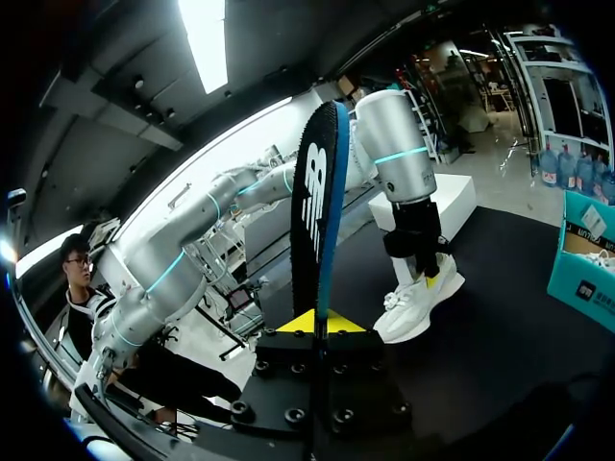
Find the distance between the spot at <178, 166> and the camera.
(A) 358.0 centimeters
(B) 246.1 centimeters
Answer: A
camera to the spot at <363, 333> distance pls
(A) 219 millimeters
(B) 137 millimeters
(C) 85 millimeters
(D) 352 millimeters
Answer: C
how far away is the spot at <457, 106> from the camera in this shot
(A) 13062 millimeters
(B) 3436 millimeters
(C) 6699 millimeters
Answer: B
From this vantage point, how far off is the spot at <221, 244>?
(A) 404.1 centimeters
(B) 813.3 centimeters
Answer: A
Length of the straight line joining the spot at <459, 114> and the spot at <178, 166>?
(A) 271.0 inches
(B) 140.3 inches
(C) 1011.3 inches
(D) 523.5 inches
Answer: A
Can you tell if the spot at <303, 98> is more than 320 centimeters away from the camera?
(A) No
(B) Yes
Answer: B
